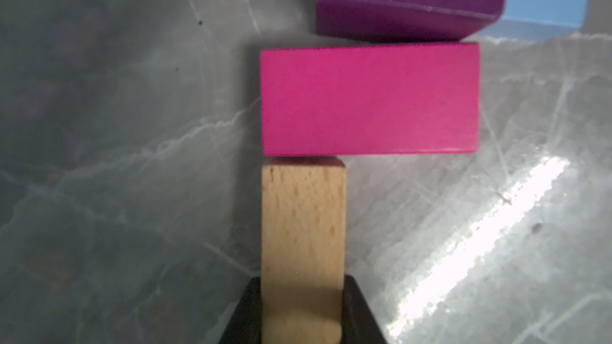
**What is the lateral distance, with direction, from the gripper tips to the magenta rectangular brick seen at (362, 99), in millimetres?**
right 14

